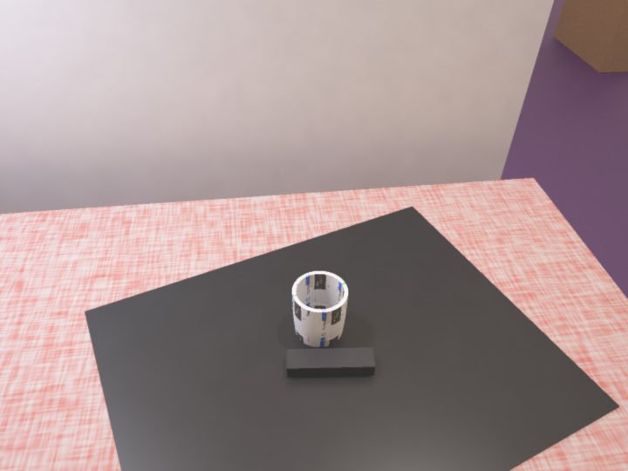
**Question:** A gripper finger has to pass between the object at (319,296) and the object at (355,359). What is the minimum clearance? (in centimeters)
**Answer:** 1.4 centimeters

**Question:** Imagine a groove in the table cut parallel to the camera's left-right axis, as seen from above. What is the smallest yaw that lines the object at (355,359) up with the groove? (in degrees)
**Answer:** 2°

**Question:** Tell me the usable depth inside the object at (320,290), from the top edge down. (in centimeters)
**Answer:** 6.8 centimeters

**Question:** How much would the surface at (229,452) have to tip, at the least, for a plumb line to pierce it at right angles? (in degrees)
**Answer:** 0°

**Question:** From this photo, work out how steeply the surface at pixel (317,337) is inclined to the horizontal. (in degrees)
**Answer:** 86°

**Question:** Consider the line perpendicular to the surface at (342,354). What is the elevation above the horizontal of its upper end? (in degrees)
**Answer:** 90°

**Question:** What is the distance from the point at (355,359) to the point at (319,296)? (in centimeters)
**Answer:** 10.6 centimeters

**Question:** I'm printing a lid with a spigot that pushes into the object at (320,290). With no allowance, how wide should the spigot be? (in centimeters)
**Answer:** 6.3 centimeters

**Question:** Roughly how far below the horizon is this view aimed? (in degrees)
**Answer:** 41°

